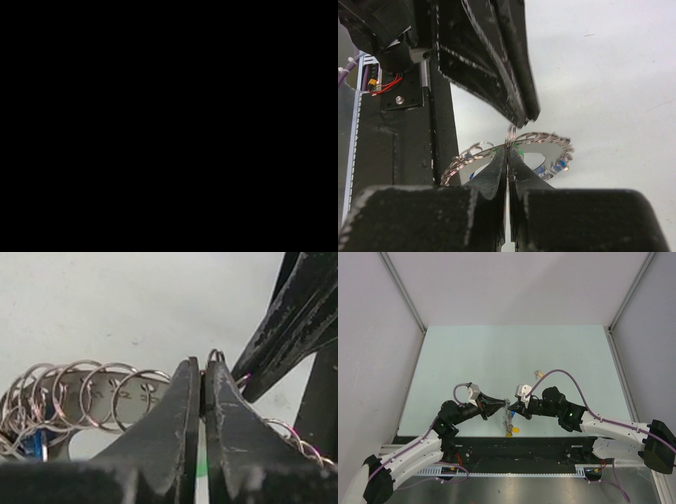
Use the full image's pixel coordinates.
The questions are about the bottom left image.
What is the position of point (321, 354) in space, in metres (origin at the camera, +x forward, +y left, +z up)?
(0.464, -0.140, 0.021)

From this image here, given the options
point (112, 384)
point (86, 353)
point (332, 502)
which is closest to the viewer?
point (332, 502)

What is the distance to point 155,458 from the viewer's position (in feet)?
0.267

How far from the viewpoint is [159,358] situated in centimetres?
39.9

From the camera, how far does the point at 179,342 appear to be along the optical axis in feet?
1.355

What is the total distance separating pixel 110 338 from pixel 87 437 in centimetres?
8.7

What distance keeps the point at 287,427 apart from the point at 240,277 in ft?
0.523

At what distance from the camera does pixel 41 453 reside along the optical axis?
20.7 centimetres

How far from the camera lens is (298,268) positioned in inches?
5.88

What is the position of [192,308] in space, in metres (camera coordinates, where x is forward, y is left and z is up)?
(0.438, -0.021, 0.059)

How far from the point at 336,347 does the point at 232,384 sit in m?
0.385

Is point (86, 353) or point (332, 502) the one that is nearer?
point (332, 502)

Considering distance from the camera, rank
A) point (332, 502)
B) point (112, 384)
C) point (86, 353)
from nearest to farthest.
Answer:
point (332, 502) < point (112, 384) < point (86, 353)

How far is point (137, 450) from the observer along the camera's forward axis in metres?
0.085

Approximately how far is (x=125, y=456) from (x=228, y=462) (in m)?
0.016

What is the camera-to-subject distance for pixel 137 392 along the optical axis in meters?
0.179

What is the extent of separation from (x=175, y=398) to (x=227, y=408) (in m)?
0.013

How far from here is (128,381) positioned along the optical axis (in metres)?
0.179

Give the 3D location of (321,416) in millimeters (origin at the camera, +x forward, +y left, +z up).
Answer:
(419, -125, -31)

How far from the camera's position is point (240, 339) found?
432 mm

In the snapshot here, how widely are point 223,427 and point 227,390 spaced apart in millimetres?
23

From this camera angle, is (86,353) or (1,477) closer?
(1,477)

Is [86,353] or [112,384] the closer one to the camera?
[112,384]
